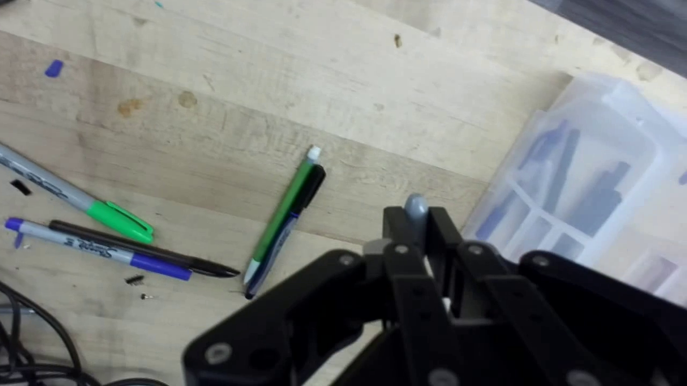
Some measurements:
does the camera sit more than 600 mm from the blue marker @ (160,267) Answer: No.
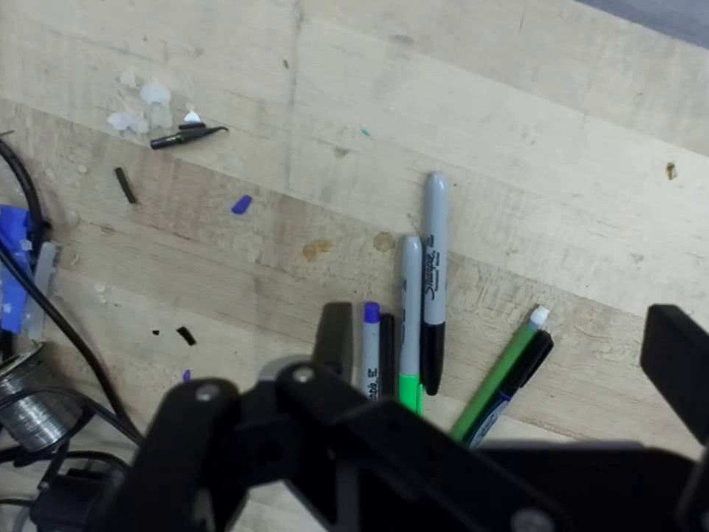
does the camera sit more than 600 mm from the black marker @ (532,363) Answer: No.
